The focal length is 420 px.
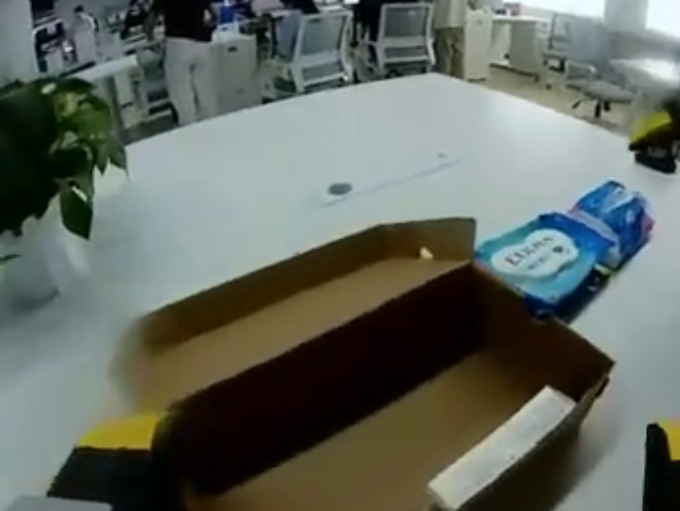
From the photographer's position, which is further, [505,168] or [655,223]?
[505,168]

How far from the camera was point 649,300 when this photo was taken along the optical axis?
0.385 meters

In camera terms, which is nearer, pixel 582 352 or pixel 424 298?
pixel 582 352

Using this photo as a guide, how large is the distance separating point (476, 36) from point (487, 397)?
4.077 m

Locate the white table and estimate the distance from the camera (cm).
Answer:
(257,202), 64.5 cm

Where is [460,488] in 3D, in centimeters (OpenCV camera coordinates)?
(6.5, 14.0, 21.3)

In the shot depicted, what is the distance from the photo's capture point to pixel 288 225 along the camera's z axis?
582mm

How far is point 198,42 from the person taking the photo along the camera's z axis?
236.0 cm

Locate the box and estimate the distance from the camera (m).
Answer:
[375, 438], 0.313 m

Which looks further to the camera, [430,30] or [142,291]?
[430,30]

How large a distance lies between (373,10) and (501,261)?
3056 millimetres

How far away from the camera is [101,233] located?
621 mm

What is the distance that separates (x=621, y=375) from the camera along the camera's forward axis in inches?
12.49

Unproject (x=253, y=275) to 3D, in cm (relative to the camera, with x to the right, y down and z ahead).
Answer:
(-9.1, 2.1, 42.7)

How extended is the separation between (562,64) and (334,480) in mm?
4707

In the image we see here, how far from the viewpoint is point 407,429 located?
0.316 metres

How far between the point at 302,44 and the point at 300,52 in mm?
55

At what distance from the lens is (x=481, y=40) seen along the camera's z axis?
359.2cm

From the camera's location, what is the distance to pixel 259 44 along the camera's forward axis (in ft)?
9.774
